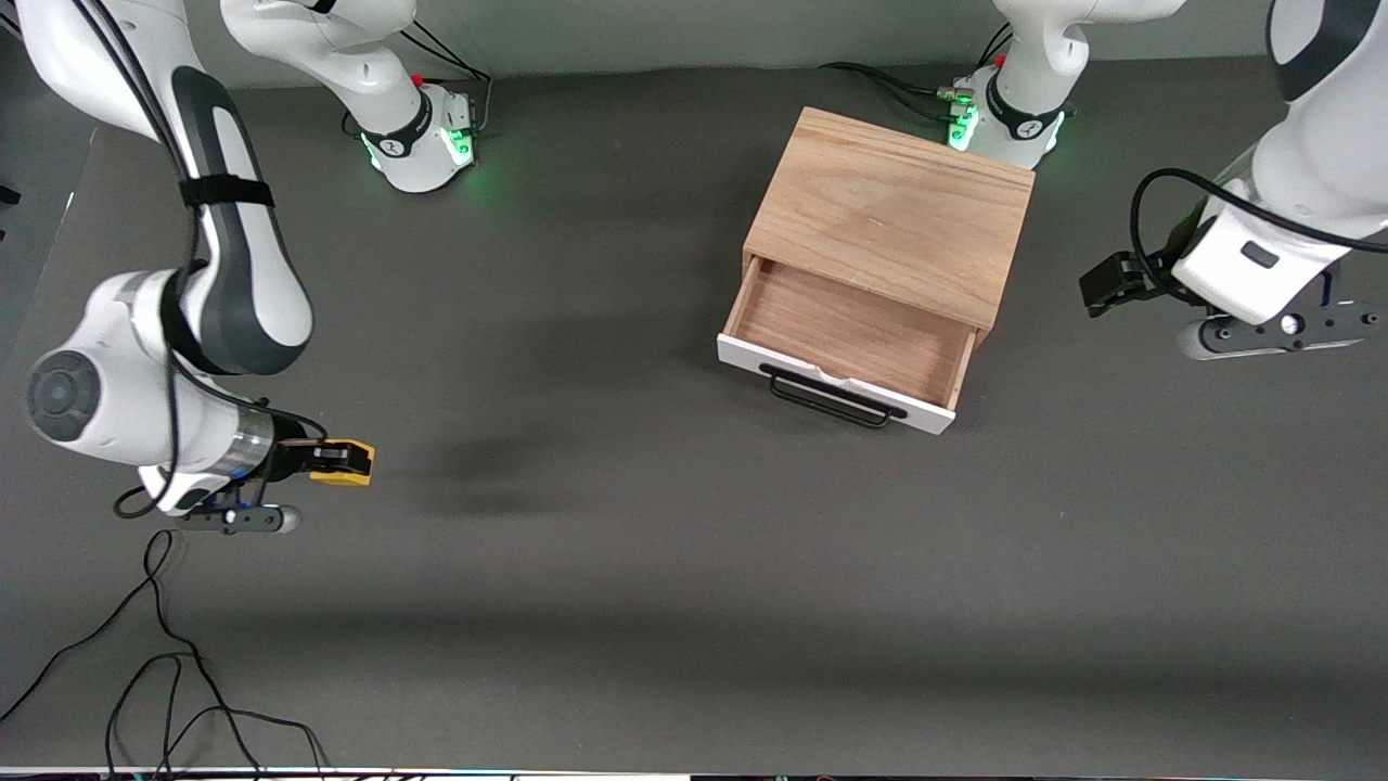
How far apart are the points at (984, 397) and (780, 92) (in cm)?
66.5
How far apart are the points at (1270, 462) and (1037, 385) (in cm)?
33.6
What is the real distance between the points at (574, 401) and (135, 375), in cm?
60.9
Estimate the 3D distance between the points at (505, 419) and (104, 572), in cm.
63.0
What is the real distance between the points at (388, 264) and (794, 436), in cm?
75.1
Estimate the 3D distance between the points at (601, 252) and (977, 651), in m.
0.843
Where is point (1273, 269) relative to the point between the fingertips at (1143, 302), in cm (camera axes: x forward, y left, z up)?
-20.9, 5.1, -0.6
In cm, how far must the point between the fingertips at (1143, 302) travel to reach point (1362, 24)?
31.0
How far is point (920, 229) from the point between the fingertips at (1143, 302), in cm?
35.1
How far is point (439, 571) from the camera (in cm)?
102.8
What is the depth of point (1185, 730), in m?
0.918
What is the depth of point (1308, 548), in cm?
98.7
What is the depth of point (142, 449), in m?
0.578
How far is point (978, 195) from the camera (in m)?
0.969
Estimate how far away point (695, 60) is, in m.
1.328
